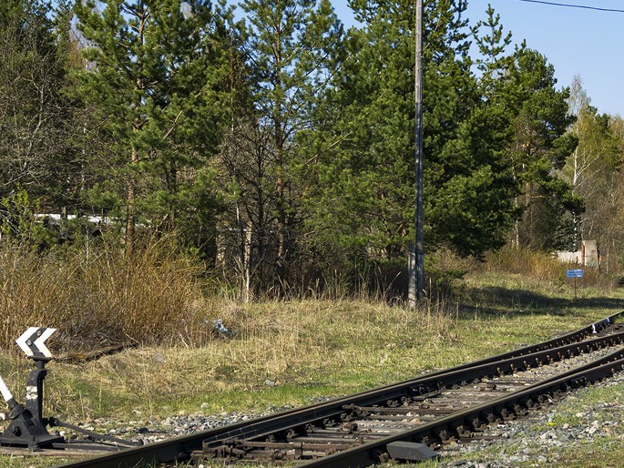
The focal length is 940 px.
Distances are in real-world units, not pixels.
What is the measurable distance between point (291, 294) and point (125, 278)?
30.7ft

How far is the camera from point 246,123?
26069 mm

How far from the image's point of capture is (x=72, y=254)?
1639 centimetres

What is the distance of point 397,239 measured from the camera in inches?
1069

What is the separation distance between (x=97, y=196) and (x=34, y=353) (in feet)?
48.3

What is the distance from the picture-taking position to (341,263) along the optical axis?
88.2 ft

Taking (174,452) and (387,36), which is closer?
(174,452)

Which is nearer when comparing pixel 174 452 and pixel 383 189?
pixel 174 452

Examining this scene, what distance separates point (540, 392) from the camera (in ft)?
39.9

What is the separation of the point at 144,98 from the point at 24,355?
1326cm

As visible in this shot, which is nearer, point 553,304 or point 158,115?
point 158,115

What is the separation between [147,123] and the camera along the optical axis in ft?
81.2

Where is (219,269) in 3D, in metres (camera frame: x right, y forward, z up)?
(-2.42, 24.93, -0.92)

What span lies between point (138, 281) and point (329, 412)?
5.96 m

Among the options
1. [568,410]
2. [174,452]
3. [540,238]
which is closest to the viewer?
[174,452]

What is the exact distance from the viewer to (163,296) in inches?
634

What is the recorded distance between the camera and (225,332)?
17.6 metres

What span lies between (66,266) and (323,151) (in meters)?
11.5

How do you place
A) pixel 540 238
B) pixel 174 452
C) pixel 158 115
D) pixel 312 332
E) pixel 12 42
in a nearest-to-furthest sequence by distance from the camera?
pixel 174 452
pixel 312 332
pixel 158 115
pixel 12 42
pixel 540 238

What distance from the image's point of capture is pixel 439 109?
2725cm

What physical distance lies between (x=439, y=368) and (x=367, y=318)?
5.88 meters

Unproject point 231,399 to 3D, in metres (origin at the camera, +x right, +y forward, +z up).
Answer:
(-1.04, 12.40, -2.15)

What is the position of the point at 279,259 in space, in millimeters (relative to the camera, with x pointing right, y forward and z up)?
(-905, 26538, -726)
